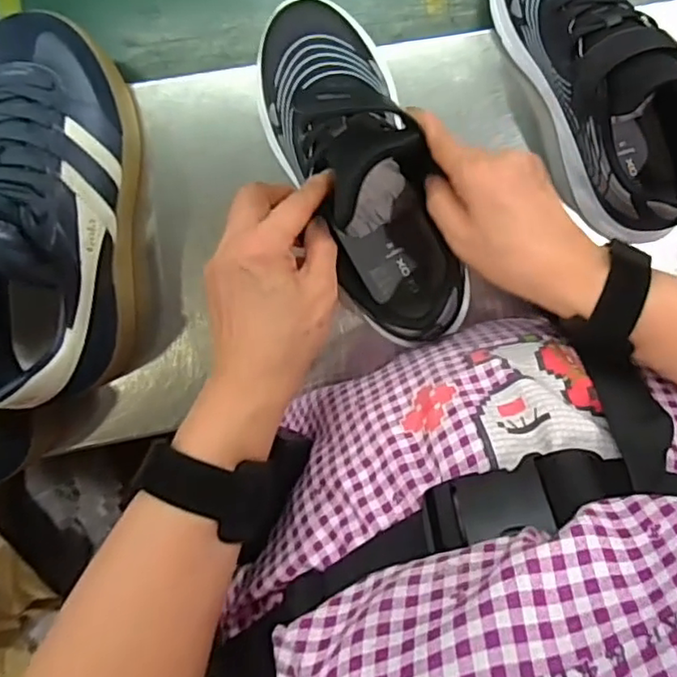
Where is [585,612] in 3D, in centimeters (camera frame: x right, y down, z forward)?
(8.0, 8.5, 20.2)

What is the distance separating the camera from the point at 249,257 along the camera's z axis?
0.326 m

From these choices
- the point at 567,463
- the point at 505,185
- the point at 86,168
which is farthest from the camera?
the point at 86,168

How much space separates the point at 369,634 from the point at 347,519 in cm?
9.9

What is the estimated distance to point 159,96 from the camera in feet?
1.537

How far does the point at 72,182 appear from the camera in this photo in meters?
0.422

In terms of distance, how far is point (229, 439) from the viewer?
12.59 inches

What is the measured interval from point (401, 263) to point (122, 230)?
0.674ft

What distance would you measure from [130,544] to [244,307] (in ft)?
0.376

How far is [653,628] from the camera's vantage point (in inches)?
7.29

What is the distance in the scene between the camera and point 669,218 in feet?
1.175

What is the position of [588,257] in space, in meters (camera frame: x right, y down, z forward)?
(0.129, -0.042, 0.293)

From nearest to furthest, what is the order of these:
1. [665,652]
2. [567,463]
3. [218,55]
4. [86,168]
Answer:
[665,652] < [567,463] < [86,168] < [218,55]

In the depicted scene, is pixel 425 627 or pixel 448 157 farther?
pixel 448 157

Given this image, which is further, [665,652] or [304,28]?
[304,28]

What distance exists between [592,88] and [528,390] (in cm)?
19.9

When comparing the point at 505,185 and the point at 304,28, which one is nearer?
the point at 505,185

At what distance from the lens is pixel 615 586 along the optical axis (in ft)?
0.671

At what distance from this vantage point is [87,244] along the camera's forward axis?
432 mm

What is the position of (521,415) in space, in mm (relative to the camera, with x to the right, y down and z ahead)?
(91, 36, 299)

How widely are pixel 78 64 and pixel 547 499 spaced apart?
418 mm

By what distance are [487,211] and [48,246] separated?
27.0 cm

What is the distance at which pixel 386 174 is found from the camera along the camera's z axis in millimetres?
376
